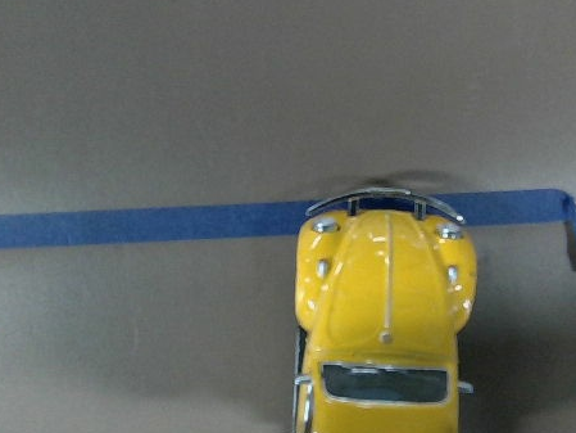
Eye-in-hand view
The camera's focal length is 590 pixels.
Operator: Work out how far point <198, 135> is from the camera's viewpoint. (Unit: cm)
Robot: I'd estimate 18.2 centimetres.
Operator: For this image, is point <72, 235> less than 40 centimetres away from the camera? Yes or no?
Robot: yes
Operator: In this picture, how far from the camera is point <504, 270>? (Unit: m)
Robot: I'd say 0.178 metres.
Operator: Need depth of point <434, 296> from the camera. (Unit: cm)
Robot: Roughly 14.6 centimetres.
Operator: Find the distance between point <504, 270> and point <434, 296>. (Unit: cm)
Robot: Close to 4.4 centimetres.
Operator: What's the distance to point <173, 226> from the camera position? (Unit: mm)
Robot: It's 185 millimetres away.
